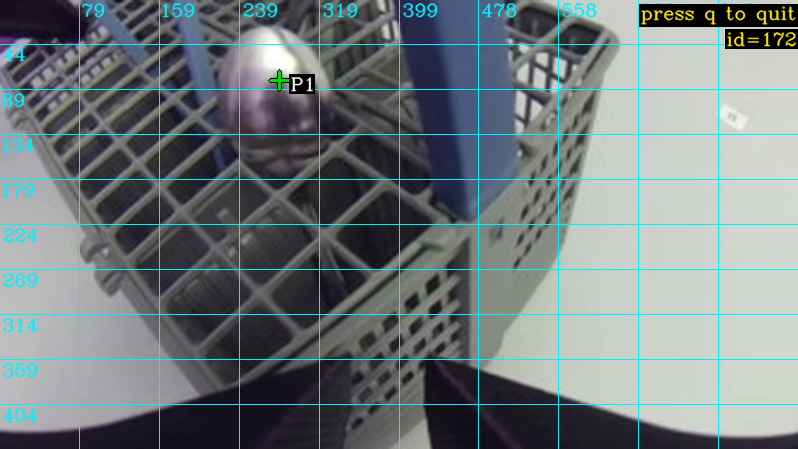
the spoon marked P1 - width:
3 centimeters.
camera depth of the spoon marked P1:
12 centimeters.
